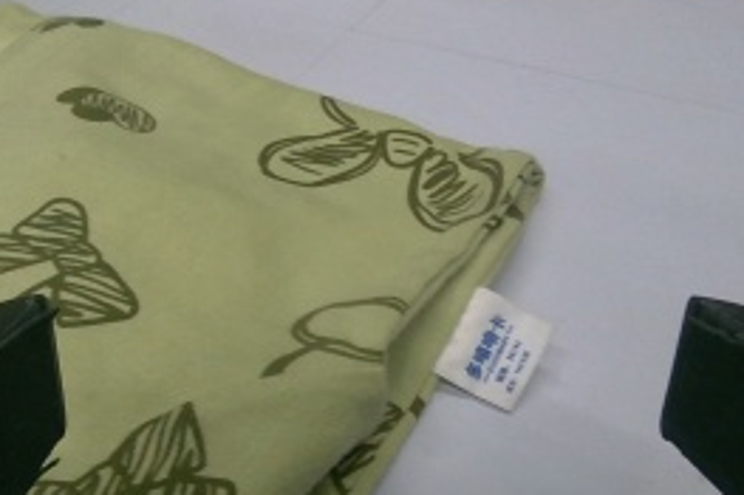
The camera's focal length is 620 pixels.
Measured across, the small white tag seen at (493, 354) comes to 0.022 meters.
The direct distance between the small white tag seen at (493, 354) and the cloth seen at (258, 236) works out to 0.069 meters.
The small white tag seen at (493, 354) lies at roughly 0.162 meters from the camera.
